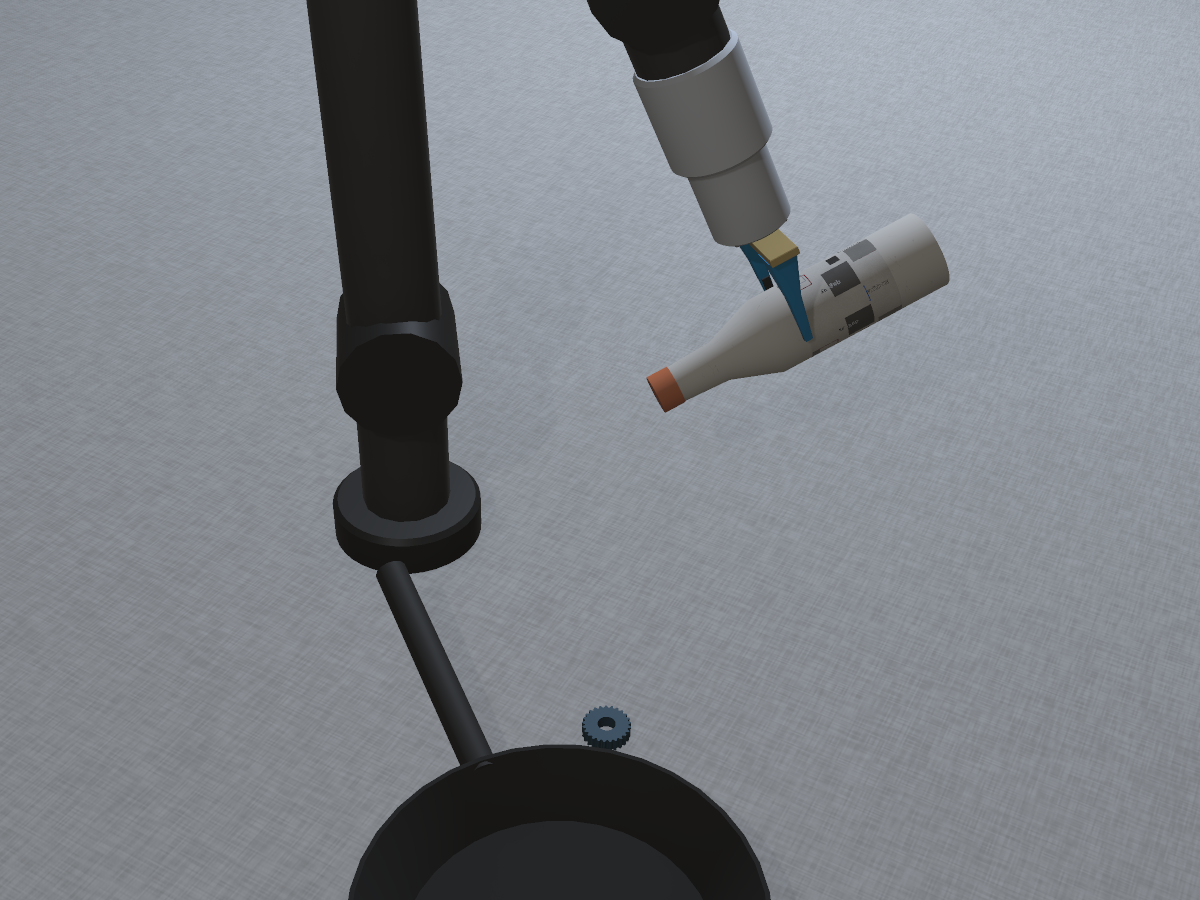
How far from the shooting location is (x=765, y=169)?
0.98 meters

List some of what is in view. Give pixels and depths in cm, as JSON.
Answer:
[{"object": "gear", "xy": [609, 720], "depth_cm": 97.5}]

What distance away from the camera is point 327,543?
3.684ft

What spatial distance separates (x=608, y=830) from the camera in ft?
2.97

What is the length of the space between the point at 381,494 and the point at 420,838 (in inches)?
11.69

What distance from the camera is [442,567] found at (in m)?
1.10

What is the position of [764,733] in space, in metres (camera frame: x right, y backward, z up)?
(0.112, -0.979, -0.193)

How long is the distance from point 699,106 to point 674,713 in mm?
409

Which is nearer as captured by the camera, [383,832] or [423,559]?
[383,832]

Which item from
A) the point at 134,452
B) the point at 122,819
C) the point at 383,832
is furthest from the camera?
the point at 134,452

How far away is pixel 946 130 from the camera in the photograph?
1786 millimetres

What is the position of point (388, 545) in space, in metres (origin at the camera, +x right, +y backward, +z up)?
(-0.158, -1.076, -0.071)

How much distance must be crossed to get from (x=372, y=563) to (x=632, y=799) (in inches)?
11.89

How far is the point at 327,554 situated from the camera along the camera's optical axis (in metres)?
1.11

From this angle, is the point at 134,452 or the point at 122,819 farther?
the point at 134,452

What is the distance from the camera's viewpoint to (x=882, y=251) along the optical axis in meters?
1.05

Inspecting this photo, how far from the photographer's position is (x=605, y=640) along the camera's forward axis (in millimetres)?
1046

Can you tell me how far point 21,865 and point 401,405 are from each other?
380 millimetres
